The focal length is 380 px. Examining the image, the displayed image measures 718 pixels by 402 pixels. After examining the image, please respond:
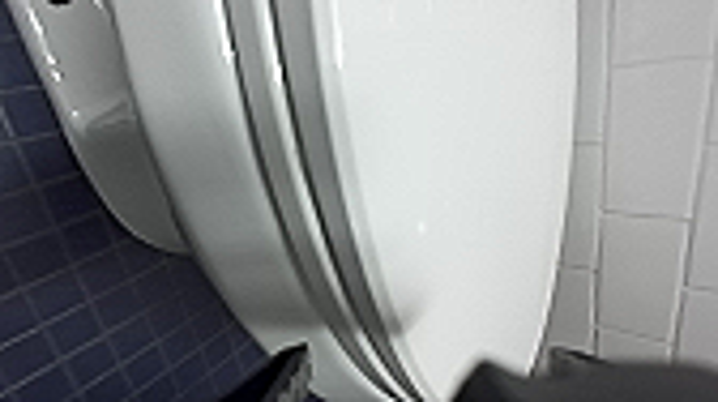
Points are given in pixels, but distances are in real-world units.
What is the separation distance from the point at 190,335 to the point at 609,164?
615 millimetres

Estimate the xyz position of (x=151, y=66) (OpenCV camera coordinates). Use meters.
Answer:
(-0.079, -0.057, 0.149)

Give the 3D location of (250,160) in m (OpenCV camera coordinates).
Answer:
(-0.041, -0.020, 0.150)

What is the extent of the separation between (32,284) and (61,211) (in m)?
0.087

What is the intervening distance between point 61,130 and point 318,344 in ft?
1.427

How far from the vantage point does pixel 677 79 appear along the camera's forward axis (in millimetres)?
381

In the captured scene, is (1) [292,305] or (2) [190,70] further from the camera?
(1) [292,305]

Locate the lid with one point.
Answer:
(450, 186)

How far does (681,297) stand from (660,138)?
0.183 meters

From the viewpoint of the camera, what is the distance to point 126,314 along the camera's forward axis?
51.8cm

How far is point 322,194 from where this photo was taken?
15.0 cm

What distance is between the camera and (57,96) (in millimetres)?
419

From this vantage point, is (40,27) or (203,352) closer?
(40,27)

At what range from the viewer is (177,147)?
0.159m

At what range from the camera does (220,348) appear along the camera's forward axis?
0.639m

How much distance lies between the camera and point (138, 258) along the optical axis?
525 mm

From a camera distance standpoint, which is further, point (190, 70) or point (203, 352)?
point (203, 352)

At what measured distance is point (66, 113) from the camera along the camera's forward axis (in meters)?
0.426
